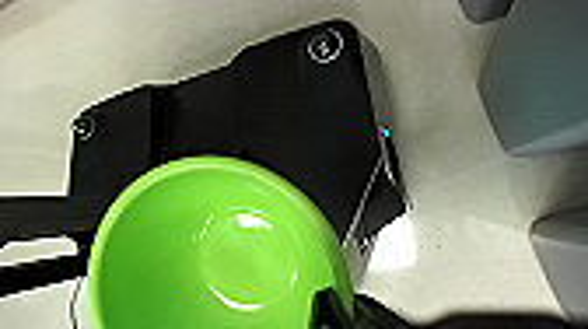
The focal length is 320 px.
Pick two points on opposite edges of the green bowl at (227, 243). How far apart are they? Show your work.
True size: about 11.9 cm
Edges: (92, 243), (337, 243)
Size in pixels = 337 - 92 = 245 px
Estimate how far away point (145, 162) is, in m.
0.593
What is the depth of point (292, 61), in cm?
51.7
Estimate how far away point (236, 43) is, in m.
0.906
